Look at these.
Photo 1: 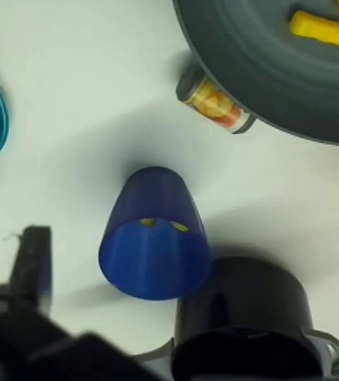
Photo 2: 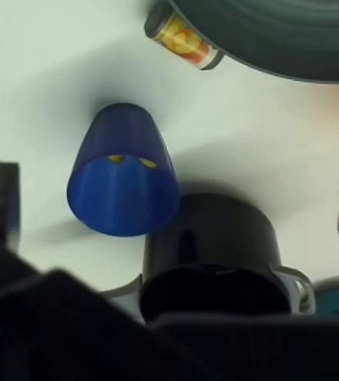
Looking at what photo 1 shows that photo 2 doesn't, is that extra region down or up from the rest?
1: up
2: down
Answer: 1
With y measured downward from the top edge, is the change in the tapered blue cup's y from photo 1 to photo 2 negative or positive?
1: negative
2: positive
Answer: 1
